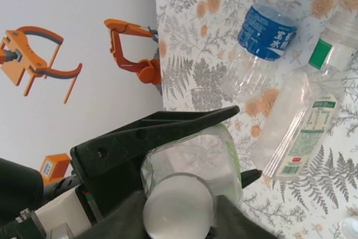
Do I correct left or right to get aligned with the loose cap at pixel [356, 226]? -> right
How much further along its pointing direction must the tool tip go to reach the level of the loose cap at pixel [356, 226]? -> 3.3 inches
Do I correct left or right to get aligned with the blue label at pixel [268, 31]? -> right
